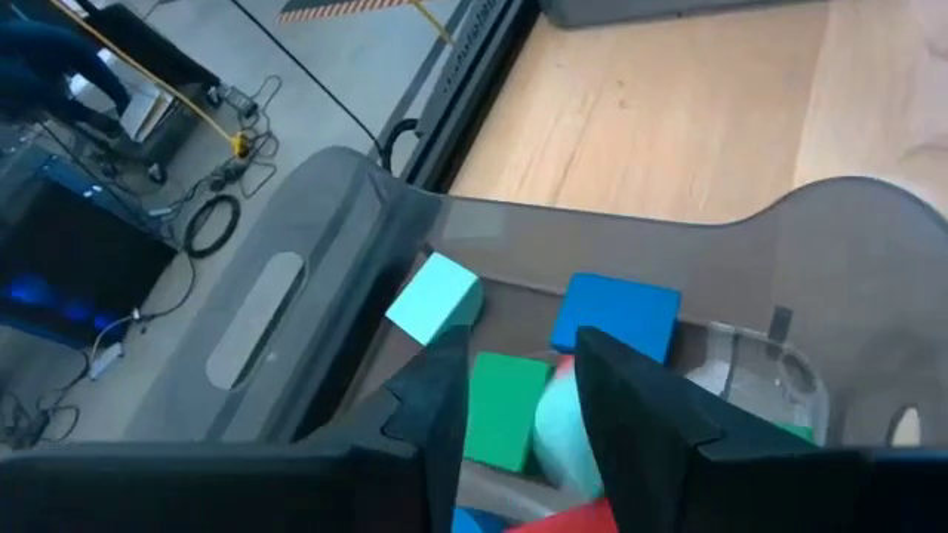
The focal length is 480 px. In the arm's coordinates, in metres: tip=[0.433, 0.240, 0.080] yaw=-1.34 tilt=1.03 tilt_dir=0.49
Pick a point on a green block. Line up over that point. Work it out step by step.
Green block: at (502, 410)
Going straight down, the gripper lands at: (578, 425)
Error right in the image ≈ -0.027 m
Error up in the image ≈ 0.008 m
Image right, in the arm's axes = (cos(yaw), sin(yaw)) = (cos(-1.34), sin(-1.34)) = (0.229, -0.973)
Image up, in the arm's axes = (-sin(yaw), cos(yaw)) = (0.973, 0.229)
Move = error right × image right + error up × image up = -0.027 × (0.229, -0.973) + 0.008 × (0.973, 0.229) = (0.002, 0.028) m
New position = tip + move = (0.433, 0.240) + (0.002, 0.028) = (0.435, 0.268) m
Distance to move = √(0.002² + 0.028²) = 0.028 m
Lined up to begin with (within 0.02 m)? 0.028 ≥ 0.02, so no
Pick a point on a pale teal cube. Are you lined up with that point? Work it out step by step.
Pale teal cube: at (433, 298)
Going straight down, the gripper lands at: (578, 425)
Error right in the image ≈ -0.055 m
Error up in the image ≈ 0.061 m
Image right, in the arm's axes = (cos(yaw), sin(yaw)) = (cos(-1.34), sin(-1.34)) = (0.229, -0.973)
Image up, in the arm's axes = (-sin(yaw), cos(yaw)) = (0.973, 0.229)
Move = error right × image right + error up × image up = -0.055 × (0.229, -0.973) + 0.061 × (0.973, 0.229) = (0.047, 0.067) m
New position = tip + move = (0.433, 0.240) + (0.047, 0.067) = (0.480, 0.307) m
Distance to move = √(0.047² + 0.067²) = 0.082 m
Lined up (within 0.02 m)? 0.082 ≥ 0.02, so no
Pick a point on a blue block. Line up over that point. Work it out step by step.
Blue block: at (618, 314)
Going straight down, the gripper lands at: (578, 425)
Error right in the image ≈ 0.018 m
Error up in the image ≈ 0.034 m
Image right, in the arm's axes = (cos(yaw), sin(yaw)) = (cos(-1.34), sin(-1.34)) = (0.229, -0.973)
Image up, in the arm's axes = (-sin(yaw), cos(yaw)) = (0.973, 0.229)
Move = error right × image right + error up × image up = 0.018 × (0.229, -0.973) + 0.034 × (0.973, 0.229) = (0.037, -0.010) m
New position = tip + move = (0.433, 0.240) + (0.037, -0.010) = (0.470, 0.230) m
Distance to move = √(0.037² + (-0.010)²) = 0.038 m
Lined up to begin with (within 0.02 m)? 0.038 ≥ 0.02, so no
